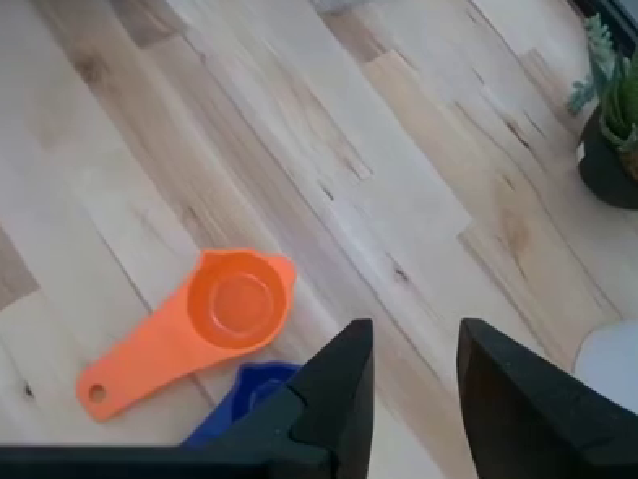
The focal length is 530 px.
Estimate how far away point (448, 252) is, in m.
0.38
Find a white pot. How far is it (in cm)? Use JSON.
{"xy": [619, 346], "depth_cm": 34.1}
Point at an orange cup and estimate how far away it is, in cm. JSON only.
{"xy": [219, 320], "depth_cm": 30.8}
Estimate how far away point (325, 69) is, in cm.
39.5
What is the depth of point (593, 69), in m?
0.37
